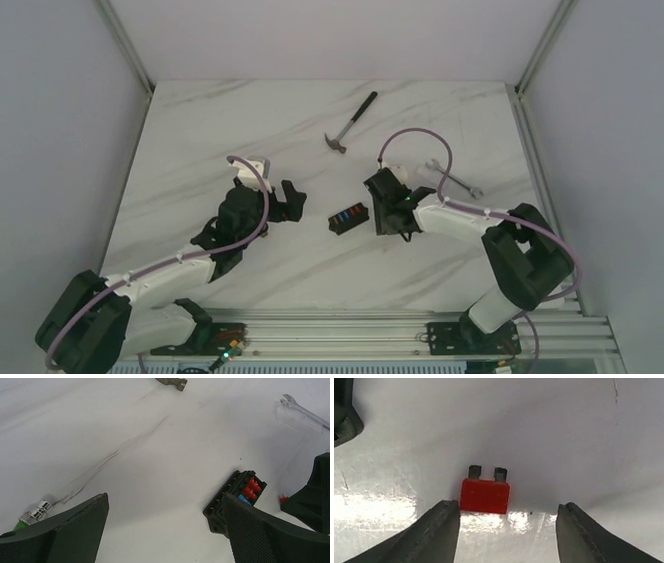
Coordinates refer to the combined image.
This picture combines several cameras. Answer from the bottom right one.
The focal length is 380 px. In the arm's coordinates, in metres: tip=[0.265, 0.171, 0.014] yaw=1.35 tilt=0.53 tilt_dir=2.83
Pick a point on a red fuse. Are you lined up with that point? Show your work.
Red fuse: pixel (484, 494)
Going straight down, the gripper lands at: (500, 510)
Gap right in the picture ≈ -0.007 m
Gap up in the picture ≈ 0.007 m
Picture right, in the arm's axes = (cos(yaw), sin(yaw)) = (cos(1.35), sin(1.35)) = (0.219, 0.976)
Picture up, in the arm's axes = (-sin(yaw), cos(yaw)) = (-0.976, 0.219)
Move = gap right × picture right + gap up × picture up = -0.007 × (0.219, 0.976) + 0.007 × (-0.976, 0.219) = (-0.008, -0.005) m
Goal = tip + move = (0.265, 0.171) + (-0.008, -0.005) = (0.257, 0.166) m
Length of the move = √((-0.008)² + (-0.005)²) = 0.009 m
Lined up (within 0.02 m)? 0.009 < 0.02, so yes
